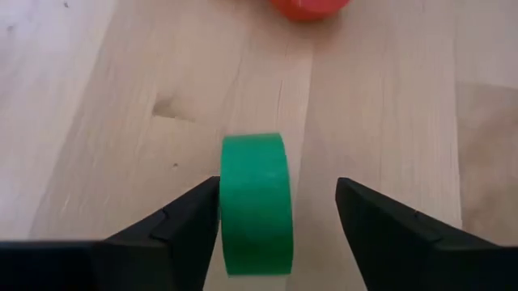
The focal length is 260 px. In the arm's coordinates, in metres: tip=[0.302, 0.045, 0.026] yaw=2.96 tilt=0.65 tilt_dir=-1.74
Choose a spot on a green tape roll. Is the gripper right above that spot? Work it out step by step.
Green tape roll: pixel (252, 201)
Going straight down, the gripper lands at: (283, 190)
Error right in the image ≈ -0.012 m
Error up in the image ≈ -0.006 m
Image right, in the arm's axes = (cos(yaw), sin(yaw)) = (cos(2.96), sin(2.96)) = (-0.984, 0.181)
Image up, in the arm's axes = (-sin(yaw), cos(yaw)) = (-0.181, -0.984)
Move = error right · image right + error up · image up = -0.012 · (-0.984, 0.181) + (-0.006) · (-0.181, -0.984) = (0.013, 0.004) m
New position = tip + move = (0.302, 0.045) + (0.013, 0.004) = (0.315, 0.049) m
Distance to move = √(0.013² + 0.004²) = 0.014 m
Lined up (within 0.02 m)? 0.014 < 0.02, so yes
